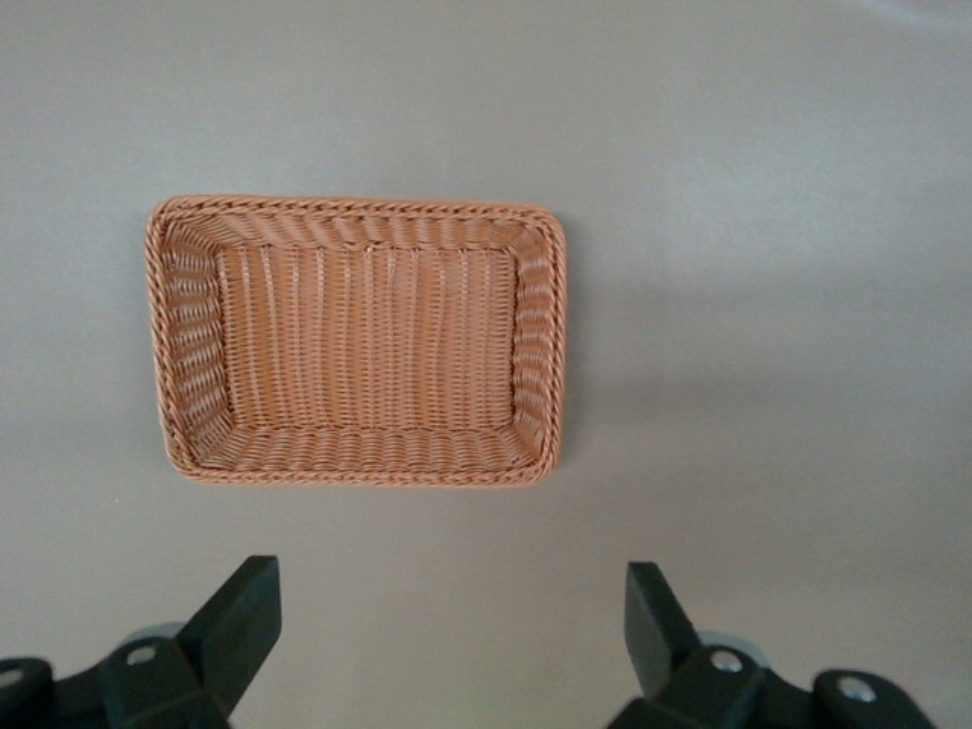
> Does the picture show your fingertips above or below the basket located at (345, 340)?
Below.
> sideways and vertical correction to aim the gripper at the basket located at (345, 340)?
12.8 centimeters left, 5.6 centimeters up.
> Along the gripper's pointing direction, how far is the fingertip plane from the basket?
Roughly 39.8 centimeters.
